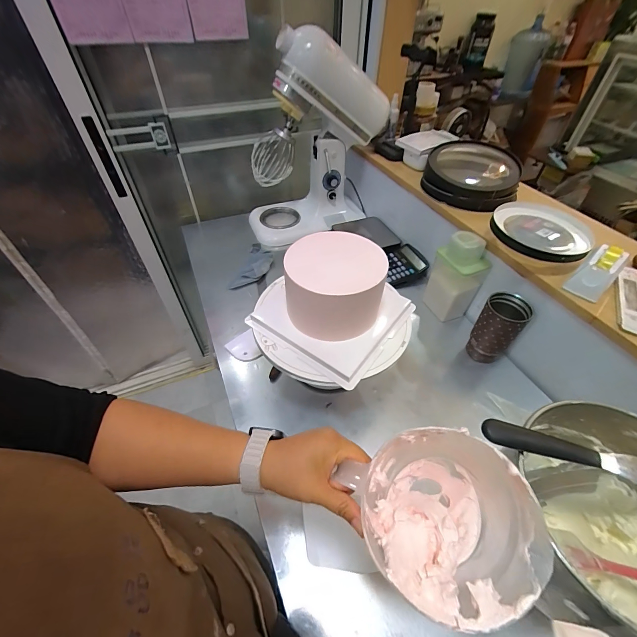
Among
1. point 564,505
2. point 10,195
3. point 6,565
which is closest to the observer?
point 6,565

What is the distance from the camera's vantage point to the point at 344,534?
463 mm

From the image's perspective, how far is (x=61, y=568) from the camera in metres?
0.16

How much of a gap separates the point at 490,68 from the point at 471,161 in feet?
6.41

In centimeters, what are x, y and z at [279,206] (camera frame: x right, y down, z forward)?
(-13.8, -38.9, 108.9)

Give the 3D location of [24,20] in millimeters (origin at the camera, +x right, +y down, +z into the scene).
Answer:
(-731, -740, 777)

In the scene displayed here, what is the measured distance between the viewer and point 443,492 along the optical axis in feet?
1.17

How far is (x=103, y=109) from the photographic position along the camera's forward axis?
941 millimetres

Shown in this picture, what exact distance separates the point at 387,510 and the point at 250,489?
0.14 metres

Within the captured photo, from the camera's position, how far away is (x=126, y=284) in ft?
4.58

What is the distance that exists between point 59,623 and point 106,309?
1641 millimetres

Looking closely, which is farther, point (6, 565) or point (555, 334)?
point (555, 334)

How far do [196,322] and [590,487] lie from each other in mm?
1526

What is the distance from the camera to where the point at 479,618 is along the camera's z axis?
0.24m

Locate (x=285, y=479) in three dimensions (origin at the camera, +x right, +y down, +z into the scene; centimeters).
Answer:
(-3.3, 15.7, 30.3)

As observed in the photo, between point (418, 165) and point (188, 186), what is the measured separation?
29.90 inches

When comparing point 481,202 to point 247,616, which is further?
point 481,202

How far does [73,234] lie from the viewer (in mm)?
1296

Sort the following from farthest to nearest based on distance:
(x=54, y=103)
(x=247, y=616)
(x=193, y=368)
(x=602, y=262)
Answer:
(x=193, y=368) > (x=54, y=103) > (x=602, y=262) > (x=247, y=616)

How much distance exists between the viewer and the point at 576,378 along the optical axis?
1.943 feet

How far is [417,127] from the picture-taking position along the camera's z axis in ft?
3.18

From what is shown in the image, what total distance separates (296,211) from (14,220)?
1166mm

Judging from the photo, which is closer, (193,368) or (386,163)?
(386,163)
